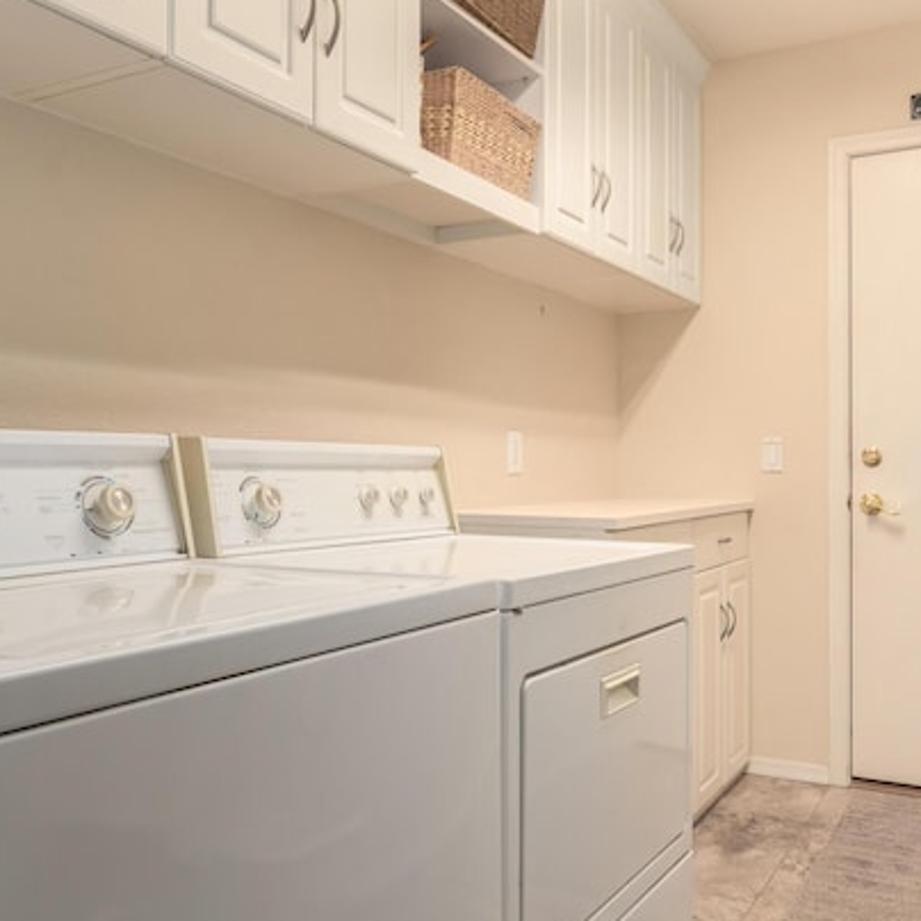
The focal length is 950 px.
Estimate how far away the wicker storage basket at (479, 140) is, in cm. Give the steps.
Edge pixels: (426, 70), (529, 199)
True size ≈ 33.6 cm
Apparent size = √((529 − 426)² + (199 − 70)²) = 165 px
Depth = focal length × true size ÷ apparent size = 950 × 33.6 ÷ 165 = 193.5 cm
